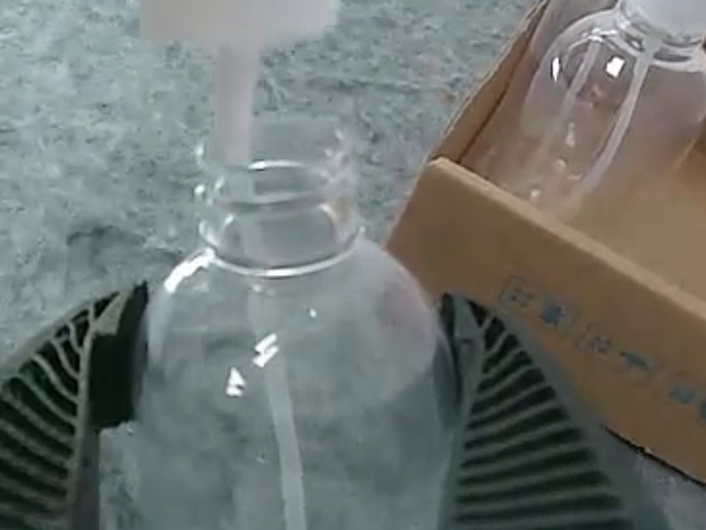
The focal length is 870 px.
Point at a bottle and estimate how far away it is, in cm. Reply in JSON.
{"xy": [295, 397], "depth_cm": 11.4}
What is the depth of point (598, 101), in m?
0.220
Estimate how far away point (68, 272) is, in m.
0.255
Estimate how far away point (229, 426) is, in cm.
11.6
